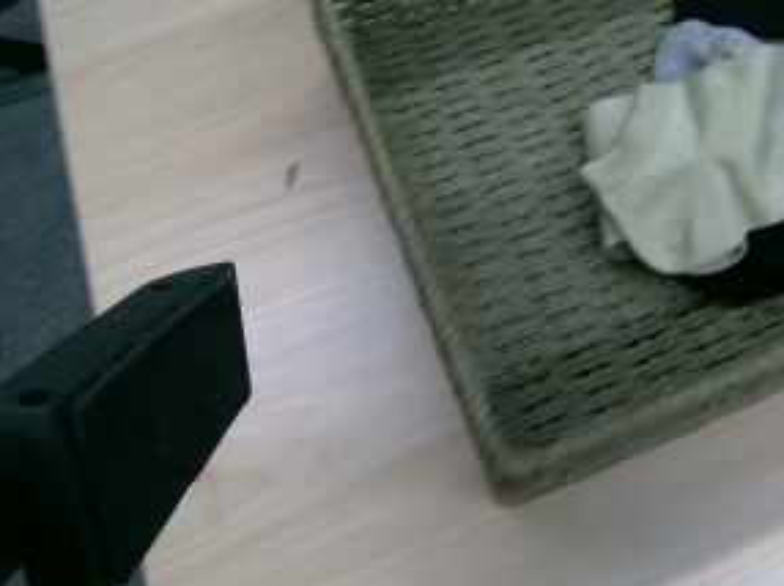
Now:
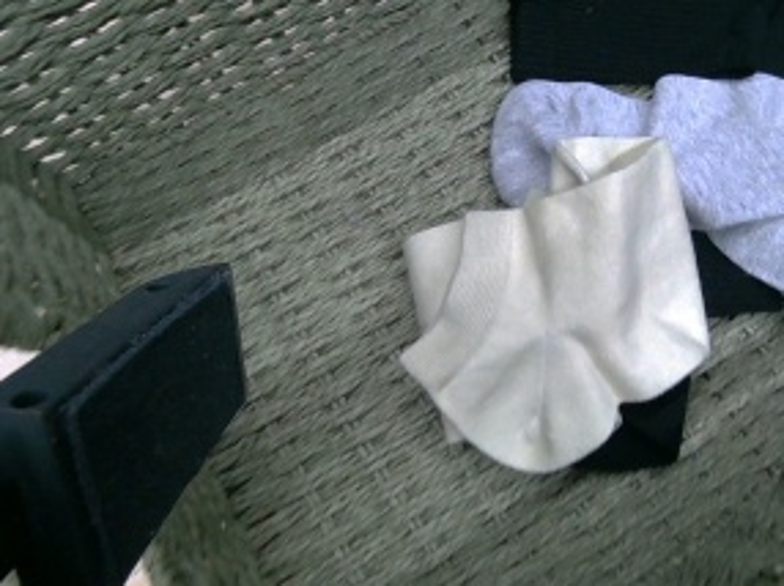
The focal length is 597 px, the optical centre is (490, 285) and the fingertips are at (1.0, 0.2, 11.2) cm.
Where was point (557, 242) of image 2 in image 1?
[713, 96]
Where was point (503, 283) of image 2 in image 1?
[667, 122]
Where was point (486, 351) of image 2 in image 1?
[650, 167]
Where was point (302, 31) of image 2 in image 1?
out of view
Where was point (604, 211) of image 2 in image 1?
[753, 74]
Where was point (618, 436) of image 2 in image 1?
[742, 267]
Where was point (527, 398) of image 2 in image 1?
[675, 212]
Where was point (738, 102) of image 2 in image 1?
out of view
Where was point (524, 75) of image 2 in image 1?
[686, 17]
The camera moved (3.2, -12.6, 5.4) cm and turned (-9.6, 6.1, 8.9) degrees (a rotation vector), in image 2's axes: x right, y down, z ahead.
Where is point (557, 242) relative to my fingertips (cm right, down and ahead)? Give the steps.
Match in image 1: (713, 96)
Lens distortion: small
Without the rotation = (713, 96) rotated by (9.6, -6.1, -8.9) degrees = (616, -43)
Shift in y = -43 - 242 = -285 px
Pixels from centre = -43 - 285 = -328 px
Depth = (focal length · move down - pixels from centre · move ahead) / shift = (597 · (-12.6) - (-328) · 5.4) / (-285) = (-7522.2 - (-1771.2)) / (-285) = -5751 / (-285) = 20.2 cm
Right of the camera = (x - centre x) · depth / focal length = (557 - 490) · 20.2 / 597 = 2.3 cm
Down from the camera = (y - centre y) · depth / focal length = (242 - 285) · 20.2 / 597 = -1.5 cm
From the fingertips = (right, down, depth) - fingertips = (2.3, -1.5, 20.2) - (1.0, 0.2, 11.2) = (1.3, -1.7, 9.0) cm
Is that point where the fingertips would close? no
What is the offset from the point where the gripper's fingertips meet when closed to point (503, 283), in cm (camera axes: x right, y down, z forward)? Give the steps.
Match in image 1: (667, 122)
Lens distortion: small
Without the rotation = (667, 122) rotated by (9.6, -6.1, -8.9) degrees = (573, -8)
Shift in y = -8 - 283 = -291 px
Pixels from centre = -8 - 285 = -293 px
Depth = (focal length · move down - pixels from centre · move ahead) / shift = (597 · (-12.6) - (-293) · 5.4) / (-291) = (-7522.2 - (-1582.2)) / (-291) = -5940 / (-291) = 20.4 cm
Right of the camera = (x - centre x) · depth / focal length = (503 - 490) · 20.4 / 597 = 0.4 cm
Down from the camera = (y - centre y) · depth / focal length = (283 - 285) · 20.4 / 597 = -0.1 cm
From the fingertips = (right, down, depth) - fingertips = (0.4, -0.1, 20.4) - (1.0, 0.2, 11.2) = (-0.6, -0.3, 9.2) cm
Is that point where the fingertips would close? no
